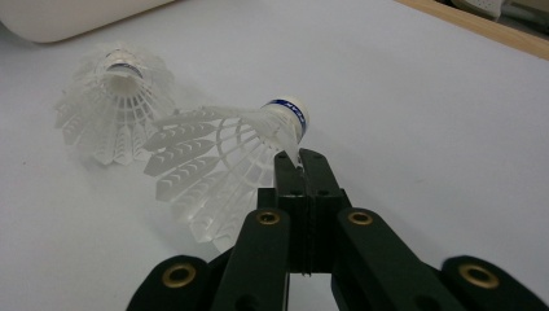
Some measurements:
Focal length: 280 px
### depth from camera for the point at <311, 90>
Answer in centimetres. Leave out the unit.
23.6

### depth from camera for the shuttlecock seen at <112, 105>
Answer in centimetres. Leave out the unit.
18.7

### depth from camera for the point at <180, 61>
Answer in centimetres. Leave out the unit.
25.6

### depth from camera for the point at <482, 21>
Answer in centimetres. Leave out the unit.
36.0

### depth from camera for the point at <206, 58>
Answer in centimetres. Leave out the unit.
25.9

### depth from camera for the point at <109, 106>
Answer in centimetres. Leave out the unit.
18.7

